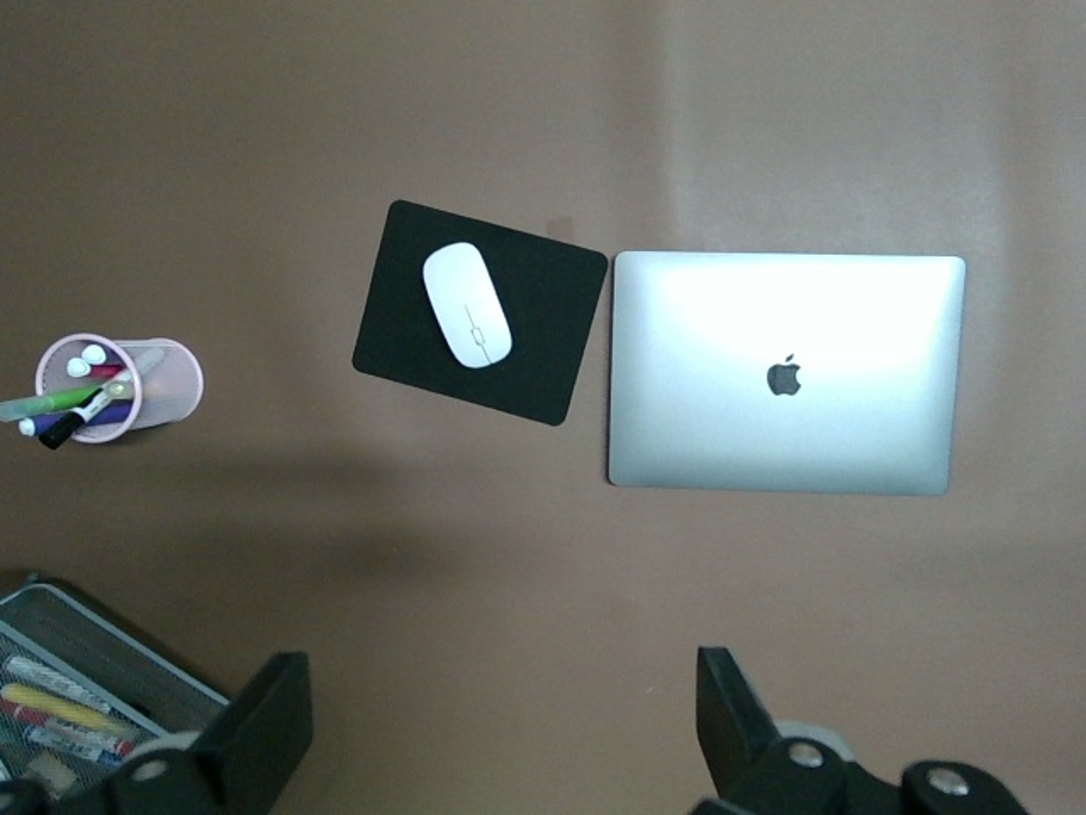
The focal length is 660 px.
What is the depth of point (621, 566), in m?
0.62
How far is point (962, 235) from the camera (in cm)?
56.5
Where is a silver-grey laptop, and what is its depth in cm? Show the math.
Position in the image: (771, 372)
Edge pixels: (613, 367), (955, 376)
Size in pixels = √((955 - 613)² + (376 - 367)²) = 342 px
Physical size ≈ 29.9 cm
Depth = focal length × physical size / size in pixels = 660 × 29.9 / 342 = 57.7 cm
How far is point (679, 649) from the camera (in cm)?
62.4
